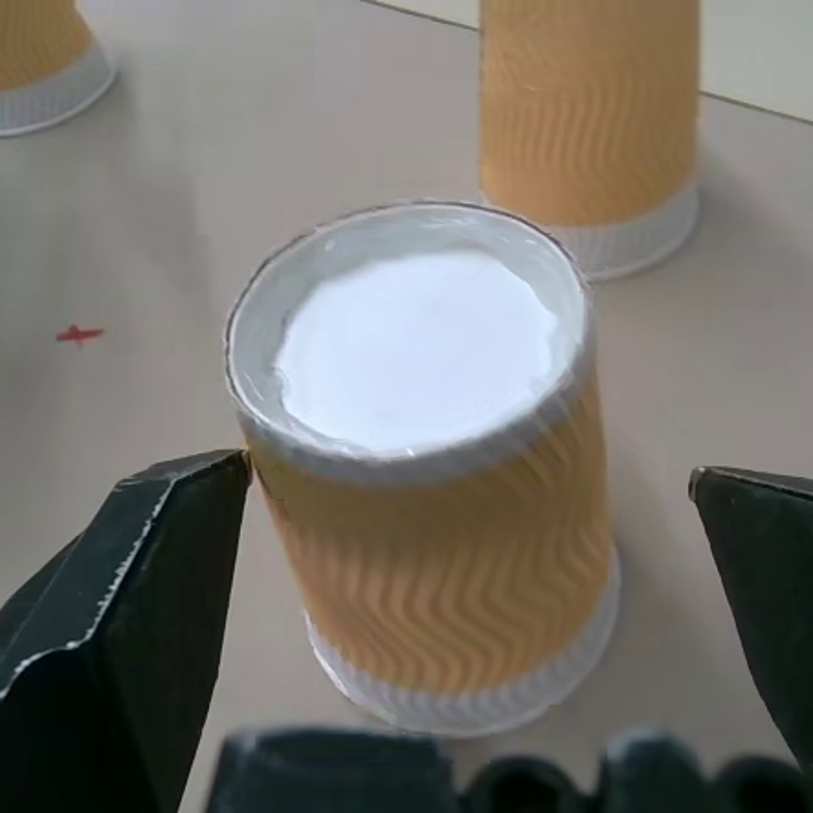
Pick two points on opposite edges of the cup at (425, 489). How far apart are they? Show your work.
Physical size ≈ 9.8 cm
Opposite edges: (394, 207), (453, 734)
Apparent size = sqrt((453 - 394)^2 + (734 - 207)^2) = 530 px
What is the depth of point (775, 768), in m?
0.049
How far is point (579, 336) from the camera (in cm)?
10.1
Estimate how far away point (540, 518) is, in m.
0.108
